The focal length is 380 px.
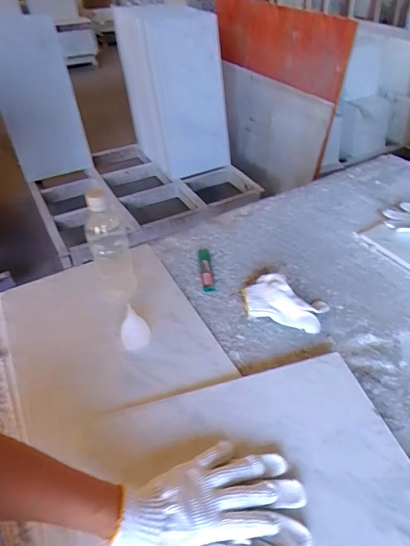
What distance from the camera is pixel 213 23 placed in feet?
5.852

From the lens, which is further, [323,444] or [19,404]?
[19,404]

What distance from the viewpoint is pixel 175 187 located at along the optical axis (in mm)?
2287

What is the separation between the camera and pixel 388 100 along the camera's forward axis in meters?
2.476

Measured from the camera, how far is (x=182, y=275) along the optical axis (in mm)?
751

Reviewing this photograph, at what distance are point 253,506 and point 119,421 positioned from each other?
0.205 metres

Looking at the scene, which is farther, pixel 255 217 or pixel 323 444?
pixel 255 217

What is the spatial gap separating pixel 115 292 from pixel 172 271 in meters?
0.128

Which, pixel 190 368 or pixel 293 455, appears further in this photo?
pixel 190 368

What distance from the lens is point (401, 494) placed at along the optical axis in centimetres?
44.3

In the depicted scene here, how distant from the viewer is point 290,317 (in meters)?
0.648

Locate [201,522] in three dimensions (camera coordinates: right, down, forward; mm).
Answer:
(-3, 255, 389)

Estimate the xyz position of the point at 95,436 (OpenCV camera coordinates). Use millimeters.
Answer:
(-145, 216, 502)

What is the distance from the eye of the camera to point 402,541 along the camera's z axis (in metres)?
0.408

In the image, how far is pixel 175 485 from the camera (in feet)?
1.358

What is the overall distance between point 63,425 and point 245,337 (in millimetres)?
305

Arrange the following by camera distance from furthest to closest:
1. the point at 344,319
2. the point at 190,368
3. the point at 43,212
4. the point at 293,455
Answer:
the point at 43,212, the point at 344,319, the point at 190,368, the point at 293,455

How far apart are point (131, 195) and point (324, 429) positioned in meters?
1.979

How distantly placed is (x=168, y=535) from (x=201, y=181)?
7.243 feet

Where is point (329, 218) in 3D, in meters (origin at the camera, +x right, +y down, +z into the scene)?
(0.292, -0.127, 0.889)

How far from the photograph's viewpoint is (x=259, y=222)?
0.883 meters

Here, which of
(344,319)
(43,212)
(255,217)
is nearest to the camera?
(344,319)

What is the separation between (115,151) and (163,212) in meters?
0.791
